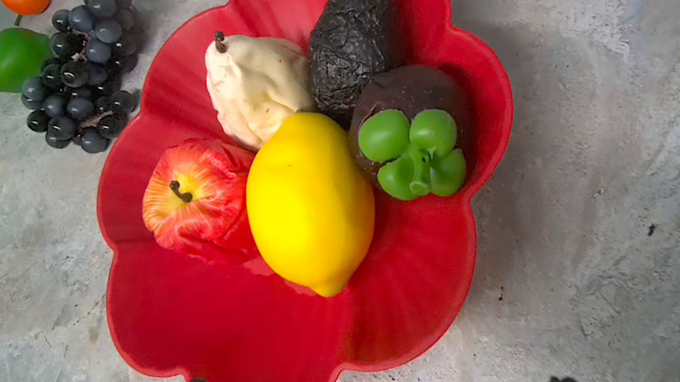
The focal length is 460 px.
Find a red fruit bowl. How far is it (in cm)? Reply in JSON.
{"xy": [233, 328], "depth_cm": 25.5}
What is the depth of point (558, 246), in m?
0.227
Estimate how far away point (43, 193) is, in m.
0.397
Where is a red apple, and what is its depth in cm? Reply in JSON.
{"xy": [192, 204], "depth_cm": 23.9}
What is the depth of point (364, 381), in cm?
23.9
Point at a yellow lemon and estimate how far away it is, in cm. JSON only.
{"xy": [310, 204], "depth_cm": 22.2}
